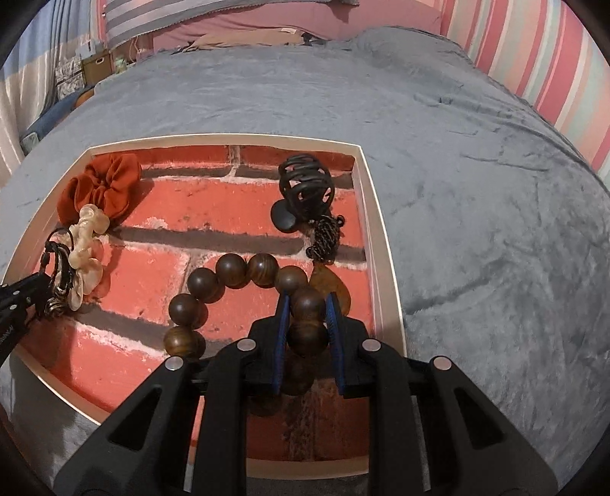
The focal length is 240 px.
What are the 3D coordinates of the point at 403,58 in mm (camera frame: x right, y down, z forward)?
(359, -669, 605)

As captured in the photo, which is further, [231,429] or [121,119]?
[121,119]

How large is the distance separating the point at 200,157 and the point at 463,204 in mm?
285

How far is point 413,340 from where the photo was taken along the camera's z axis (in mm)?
132

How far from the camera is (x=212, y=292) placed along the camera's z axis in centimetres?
12.9

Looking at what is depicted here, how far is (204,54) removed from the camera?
0.721 m

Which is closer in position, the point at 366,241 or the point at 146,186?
the point at 366,241

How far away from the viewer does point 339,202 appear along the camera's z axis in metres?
0.199

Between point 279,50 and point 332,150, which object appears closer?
point 332,150

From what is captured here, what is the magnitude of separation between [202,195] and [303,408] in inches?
7.07

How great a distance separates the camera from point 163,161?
0.210 meters

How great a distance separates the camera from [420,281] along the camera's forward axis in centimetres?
16.0

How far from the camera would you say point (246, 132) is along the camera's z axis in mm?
260

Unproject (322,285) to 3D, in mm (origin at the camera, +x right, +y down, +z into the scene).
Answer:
(11, 26, 142)

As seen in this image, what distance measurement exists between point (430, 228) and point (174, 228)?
8.59 inches

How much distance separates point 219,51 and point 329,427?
4.125 ft

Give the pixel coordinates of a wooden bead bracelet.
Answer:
(233,271)

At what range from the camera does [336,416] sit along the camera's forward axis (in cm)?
10.2
